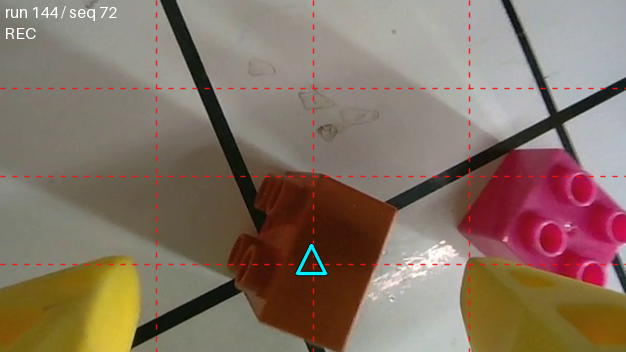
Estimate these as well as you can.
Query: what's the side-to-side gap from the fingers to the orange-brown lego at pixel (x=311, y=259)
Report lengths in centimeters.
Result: right by 0.3 centimetres
